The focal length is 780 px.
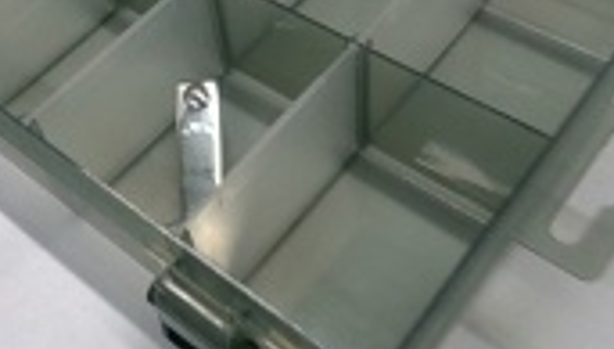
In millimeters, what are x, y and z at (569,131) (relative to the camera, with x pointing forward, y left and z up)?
(165, -53, 9)

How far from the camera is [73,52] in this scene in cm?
24.0

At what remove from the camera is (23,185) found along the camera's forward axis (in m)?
0.213

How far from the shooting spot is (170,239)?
0.501 ft

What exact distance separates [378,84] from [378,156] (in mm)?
28

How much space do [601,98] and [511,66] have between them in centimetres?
5.5

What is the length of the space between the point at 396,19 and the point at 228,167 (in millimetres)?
61

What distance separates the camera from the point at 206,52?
216mm

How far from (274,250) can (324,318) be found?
0.86 inches

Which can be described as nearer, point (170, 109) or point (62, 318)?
point (62, 318)

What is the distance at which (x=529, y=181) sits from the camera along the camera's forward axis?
158 mm

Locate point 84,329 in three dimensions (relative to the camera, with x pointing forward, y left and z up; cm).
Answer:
(18.9, 5.5, -3.8)

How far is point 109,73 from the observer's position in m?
0.187

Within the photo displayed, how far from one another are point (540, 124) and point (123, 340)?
0.122m

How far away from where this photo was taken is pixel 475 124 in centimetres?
17.6

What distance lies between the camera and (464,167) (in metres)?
0.192

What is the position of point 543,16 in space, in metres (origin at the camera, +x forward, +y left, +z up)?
(0.237, -0.070, 0.047)

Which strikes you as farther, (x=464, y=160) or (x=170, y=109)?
(x=170, y=109)

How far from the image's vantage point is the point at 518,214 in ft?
0.523

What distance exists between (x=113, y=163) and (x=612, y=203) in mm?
127
